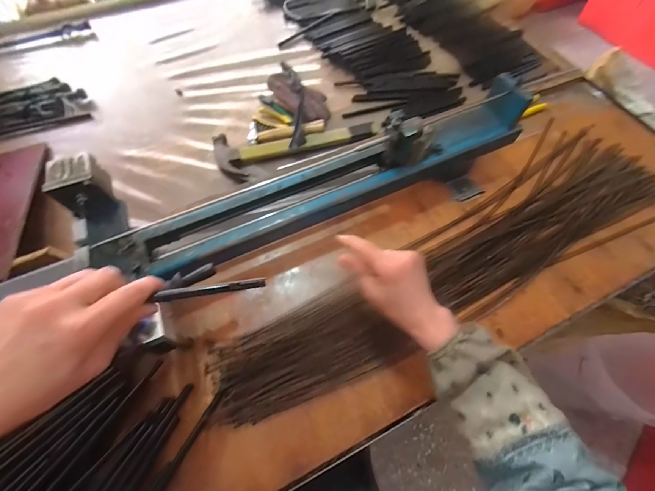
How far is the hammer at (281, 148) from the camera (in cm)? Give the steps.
Edge pixels: (212, 146), (377, 133)
Real size parallel to the image plane ≈ 33.2 cm
Size in pixels = √((377 − 212)² + (146 − 133)²) = 166 px
Focal length ≈ 290 px
Distance from the camera = focal length × real size ÷ size in pixels = 290 × 33.2 ÷ 166 = 58.0 cm
